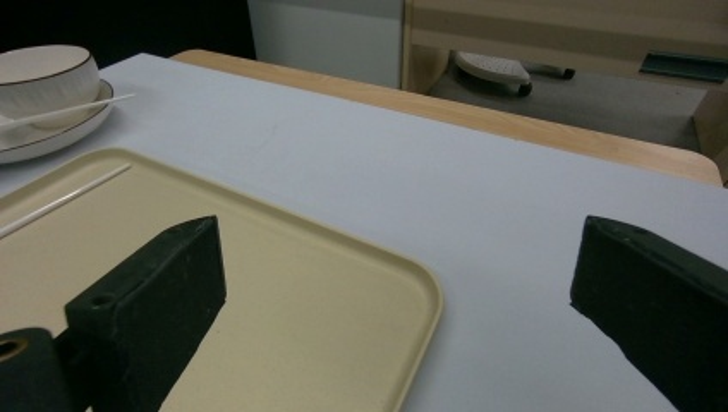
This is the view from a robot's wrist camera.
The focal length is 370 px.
- camera depth of the point at x=196, y=54 (m): 0.638
- the point at x=160, y=170 to the point at x=378, y=266 straight line (m): 0.234
- greater camera distance (the point at x=646, y=47, the point at x=160, y=170): point at x=646, y=47
- more distant: the point at x=402, y=146 or the point at x=220, y=193: point at x=402, y=146
- deeper object, the point at x=378, y=266 vs the point at x=112, y=69: point at x=112, y=69
- the point at x=646, y=47 distance from the point at x=112, y=69 (m): 1.353
